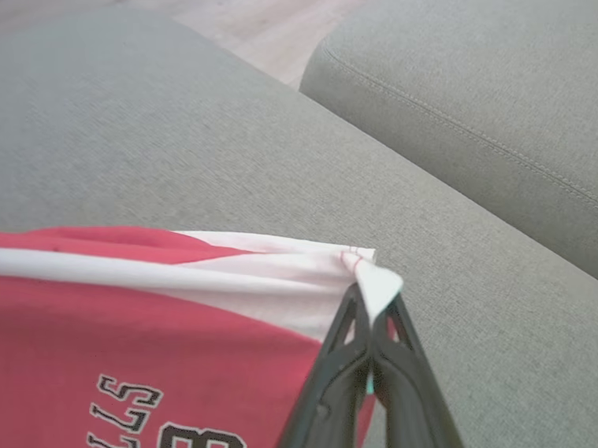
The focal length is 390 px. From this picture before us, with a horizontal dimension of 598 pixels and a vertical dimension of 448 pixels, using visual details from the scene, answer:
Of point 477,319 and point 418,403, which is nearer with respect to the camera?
point 418,403

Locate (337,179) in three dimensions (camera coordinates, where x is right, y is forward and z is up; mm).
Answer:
(33, 336, 38)

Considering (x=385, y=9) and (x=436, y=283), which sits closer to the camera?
(x=436, y=283)

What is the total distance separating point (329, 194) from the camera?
322 millimetres

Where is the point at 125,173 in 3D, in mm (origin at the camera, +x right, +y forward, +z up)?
(-135, 339, 39)

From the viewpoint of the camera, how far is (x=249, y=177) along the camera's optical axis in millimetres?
334

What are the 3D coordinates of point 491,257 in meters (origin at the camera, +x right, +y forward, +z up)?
(0.148, 0.281, -0.025)

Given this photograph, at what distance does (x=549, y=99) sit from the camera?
1.389ft

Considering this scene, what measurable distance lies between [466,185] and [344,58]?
0.231 m

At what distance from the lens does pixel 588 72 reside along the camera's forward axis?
1.463ft

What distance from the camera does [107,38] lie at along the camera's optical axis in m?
0.499

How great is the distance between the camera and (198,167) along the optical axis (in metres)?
0.342

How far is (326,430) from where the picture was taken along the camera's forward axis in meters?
0.062

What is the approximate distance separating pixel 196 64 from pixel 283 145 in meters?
0.168

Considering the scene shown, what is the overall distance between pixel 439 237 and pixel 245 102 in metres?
0.237

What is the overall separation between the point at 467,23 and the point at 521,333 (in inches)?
18.06

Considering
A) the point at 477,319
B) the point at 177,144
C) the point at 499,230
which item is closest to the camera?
the point at 477,319

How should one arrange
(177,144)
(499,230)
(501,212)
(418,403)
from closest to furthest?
1. (418,403)
2. (499,230)
3. (177,144)
4. (501,212)

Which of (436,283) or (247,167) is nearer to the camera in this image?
(436,283)

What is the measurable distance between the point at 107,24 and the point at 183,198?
34.1cm

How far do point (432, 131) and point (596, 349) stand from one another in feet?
0.983

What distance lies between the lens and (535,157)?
394 millimetres

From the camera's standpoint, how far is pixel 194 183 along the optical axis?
0.330 metres
